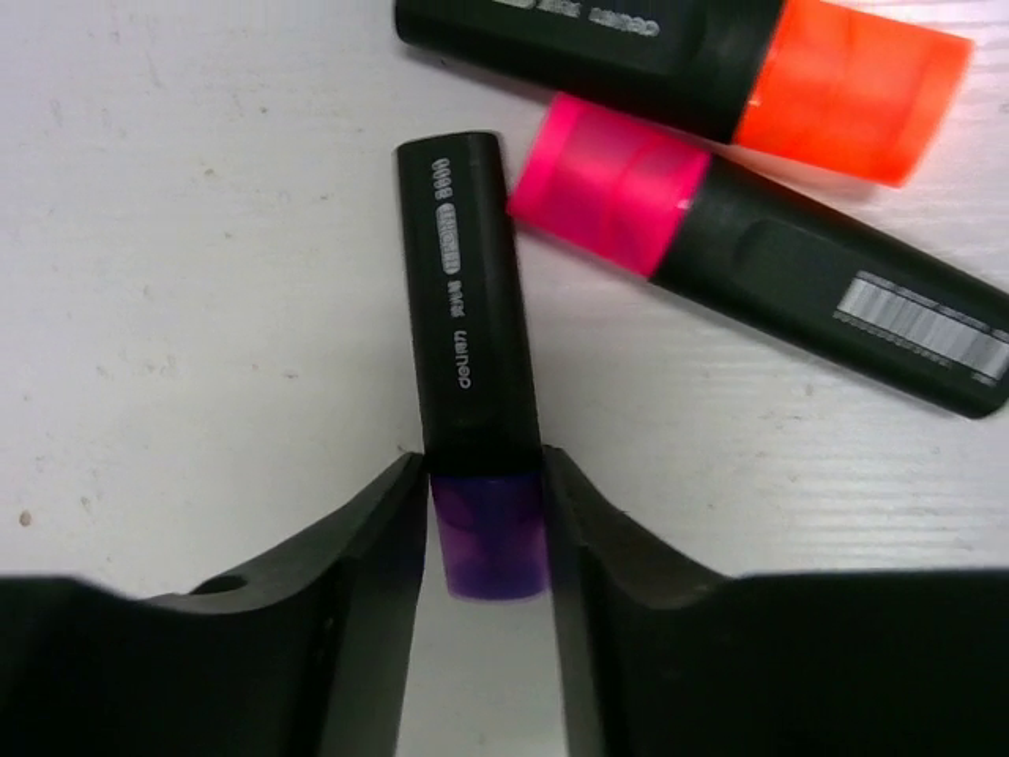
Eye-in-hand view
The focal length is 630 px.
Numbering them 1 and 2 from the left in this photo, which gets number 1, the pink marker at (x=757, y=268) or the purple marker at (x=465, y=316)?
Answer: the purple marker
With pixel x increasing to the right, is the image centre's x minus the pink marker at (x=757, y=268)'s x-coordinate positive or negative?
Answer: negative
